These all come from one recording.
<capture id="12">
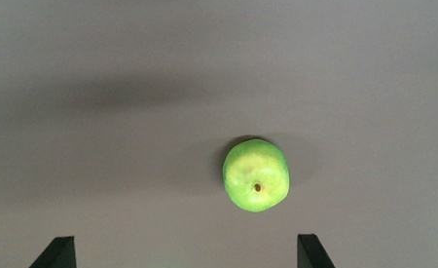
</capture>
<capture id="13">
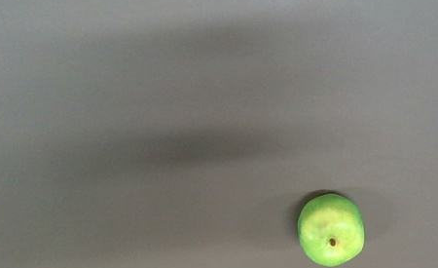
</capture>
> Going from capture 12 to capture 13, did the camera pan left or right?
left
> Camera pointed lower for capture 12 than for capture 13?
yes
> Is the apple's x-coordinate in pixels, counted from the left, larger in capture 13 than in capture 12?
yes
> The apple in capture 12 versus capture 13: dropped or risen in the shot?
risen
